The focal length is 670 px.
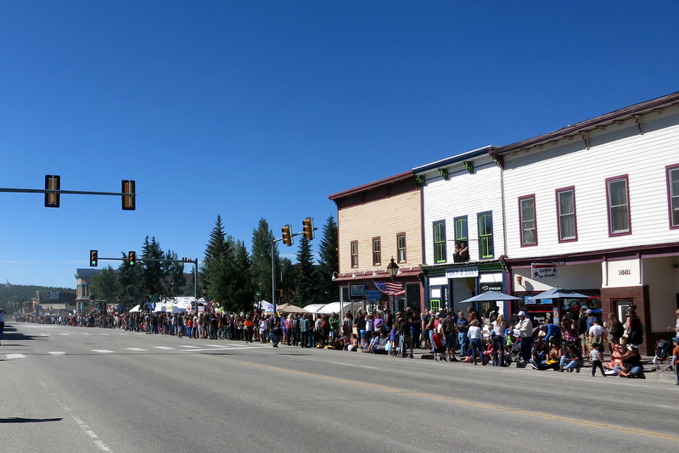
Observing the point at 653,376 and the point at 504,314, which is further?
the point at 504,314

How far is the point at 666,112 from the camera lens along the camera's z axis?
2334 centimetres

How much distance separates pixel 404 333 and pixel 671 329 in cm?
1043

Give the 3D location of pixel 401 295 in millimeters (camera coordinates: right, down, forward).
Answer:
(3499, 3880, 37844)

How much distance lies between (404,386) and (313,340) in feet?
63.1

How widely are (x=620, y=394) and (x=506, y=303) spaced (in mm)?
16317

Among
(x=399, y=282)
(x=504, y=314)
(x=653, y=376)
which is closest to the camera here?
(x=653, y=376)

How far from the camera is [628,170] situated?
24.9m

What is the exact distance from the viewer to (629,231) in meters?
24.7

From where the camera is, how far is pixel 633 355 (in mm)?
18156

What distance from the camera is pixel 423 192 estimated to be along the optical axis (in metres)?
35.9

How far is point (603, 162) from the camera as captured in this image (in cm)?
2588

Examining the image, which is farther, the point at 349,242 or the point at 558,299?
the point at 349,242

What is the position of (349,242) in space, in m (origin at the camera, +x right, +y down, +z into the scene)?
(0.61, 0.99, 42.34)

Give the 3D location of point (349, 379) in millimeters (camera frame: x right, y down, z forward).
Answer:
(242, 3804, 16750)

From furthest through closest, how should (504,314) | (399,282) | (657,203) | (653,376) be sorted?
(399,282) > (504,314) > (657,203) > (653,376)

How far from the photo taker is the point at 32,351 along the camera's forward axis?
98.4ft

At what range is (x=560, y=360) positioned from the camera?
808 inches

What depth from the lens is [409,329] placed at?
27.2m

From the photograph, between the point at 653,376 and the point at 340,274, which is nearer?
the point at 653,376

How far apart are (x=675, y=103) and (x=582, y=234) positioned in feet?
20.4

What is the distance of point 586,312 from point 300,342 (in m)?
16.1

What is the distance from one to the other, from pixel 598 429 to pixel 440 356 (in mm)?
15681
